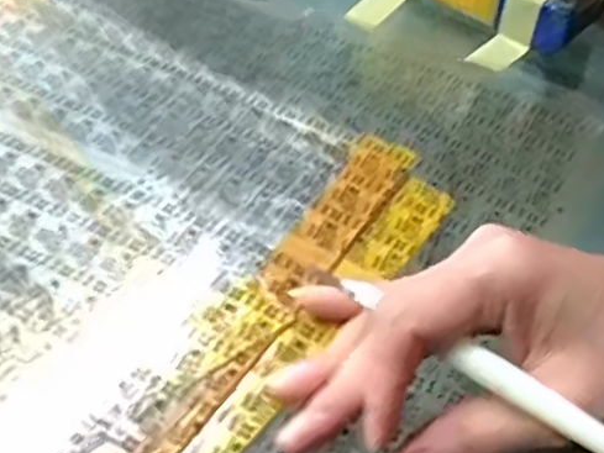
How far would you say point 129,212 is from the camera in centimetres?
33.1

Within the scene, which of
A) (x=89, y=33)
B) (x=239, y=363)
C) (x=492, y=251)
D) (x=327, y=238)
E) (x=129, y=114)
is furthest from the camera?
(x=89, y=33)

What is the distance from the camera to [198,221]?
328mm

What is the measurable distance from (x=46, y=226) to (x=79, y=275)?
3.0cm

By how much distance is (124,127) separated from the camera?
363 millimetres

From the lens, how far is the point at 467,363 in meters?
0.250

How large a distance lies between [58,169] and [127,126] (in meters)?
0.036

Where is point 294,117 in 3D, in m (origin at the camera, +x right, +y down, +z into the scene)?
(-0.003, -0.051, 0.372)

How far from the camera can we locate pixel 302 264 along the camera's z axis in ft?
1.049

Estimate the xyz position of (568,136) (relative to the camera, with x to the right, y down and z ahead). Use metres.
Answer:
(0.128, -0.043, 0.373)

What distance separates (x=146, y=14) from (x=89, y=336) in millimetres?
203

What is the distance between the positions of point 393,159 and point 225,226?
3.29 inches

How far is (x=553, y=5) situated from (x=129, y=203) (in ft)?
0.772

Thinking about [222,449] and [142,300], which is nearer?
[222,449]

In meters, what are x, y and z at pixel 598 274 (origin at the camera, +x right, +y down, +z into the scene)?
(0.099, 0.016, 0.261)

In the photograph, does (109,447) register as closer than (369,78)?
Yes

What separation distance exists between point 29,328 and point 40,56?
0.159m

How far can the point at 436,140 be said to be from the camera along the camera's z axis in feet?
1.198

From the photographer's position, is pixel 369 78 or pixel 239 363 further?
pixel 369 78

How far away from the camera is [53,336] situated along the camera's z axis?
29.3 centimetres

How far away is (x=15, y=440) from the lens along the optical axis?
27.0 cm

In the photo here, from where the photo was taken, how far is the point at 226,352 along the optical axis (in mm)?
293

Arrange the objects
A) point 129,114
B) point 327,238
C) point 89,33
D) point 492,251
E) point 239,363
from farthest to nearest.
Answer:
point 89,33
point 129,114
point 327,238
point 239,363
point 492,251
